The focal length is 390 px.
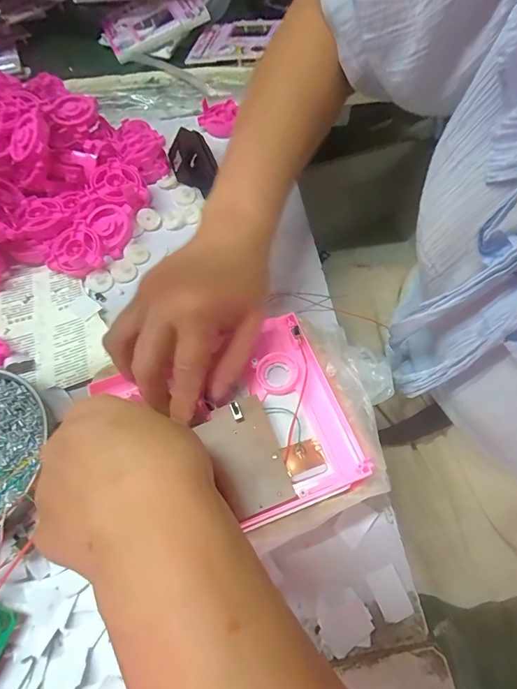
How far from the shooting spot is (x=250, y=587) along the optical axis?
0.122 meters

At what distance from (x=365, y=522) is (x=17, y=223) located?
40.3 cm

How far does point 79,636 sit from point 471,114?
39.8 centimetres

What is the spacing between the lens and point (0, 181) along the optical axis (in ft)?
1.315

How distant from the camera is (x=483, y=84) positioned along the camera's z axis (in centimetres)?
22.0

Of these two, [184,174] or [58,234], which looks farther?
[184,174]

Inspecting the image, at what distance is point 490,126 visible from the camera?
0.223m

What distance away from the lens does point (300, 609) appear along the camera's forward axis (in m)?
0.248

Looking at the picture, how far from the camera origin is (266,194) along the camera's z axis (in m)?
0.276

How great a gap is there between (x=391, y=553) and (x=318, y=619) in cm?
6.3

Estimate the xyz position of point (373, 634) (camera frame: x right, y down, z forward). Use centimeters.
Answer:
(7.2, 18.0, 23.6)

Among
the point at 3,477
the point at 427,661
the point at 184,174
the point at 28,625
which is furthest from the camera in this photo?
the point at 184,174

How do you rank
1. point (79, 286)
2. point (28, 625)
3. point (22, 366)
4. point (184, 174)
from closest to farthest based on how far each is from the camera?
point (28, 625), point (22, 366), point (79, 286), point (184, 174)

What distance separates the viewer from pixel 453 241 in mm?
256

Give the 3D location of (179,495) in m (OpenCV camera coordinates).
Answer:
(-0.030, 0.058, 0.150)

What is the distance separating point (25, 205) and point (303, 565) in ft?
1.384

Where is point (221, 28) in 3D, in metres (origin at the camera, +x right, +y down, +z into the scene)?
(-0.052, -0.452, 0.571)

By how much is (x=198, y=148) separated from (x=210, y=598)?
1.414 ft

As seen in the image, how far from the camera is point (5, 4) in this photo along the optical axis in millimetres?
567

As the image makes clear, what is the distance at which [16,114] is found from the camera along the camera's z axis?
1.317 ft

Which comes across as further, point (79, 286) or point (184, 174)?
point (184, 174)

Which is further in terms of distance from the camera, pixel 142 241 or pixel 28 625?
pixel 142 241

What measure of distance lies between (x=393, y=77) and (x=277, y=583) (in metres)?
0.362
